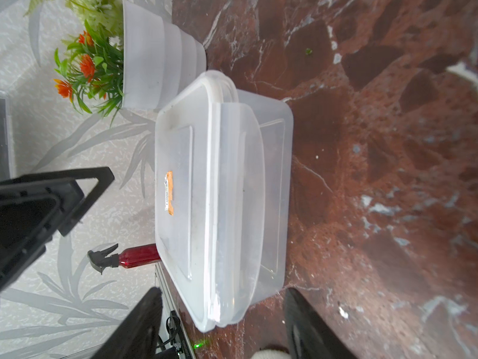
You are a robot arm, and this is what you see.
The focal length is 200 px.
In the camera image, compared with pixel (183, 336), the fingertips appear higher.
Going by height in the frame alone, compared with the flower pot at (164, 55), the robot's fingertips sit lower.
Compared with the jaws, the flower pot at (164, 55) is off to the left.
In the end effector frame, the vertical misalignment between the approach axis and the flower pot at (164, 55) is 10.7 cm up.
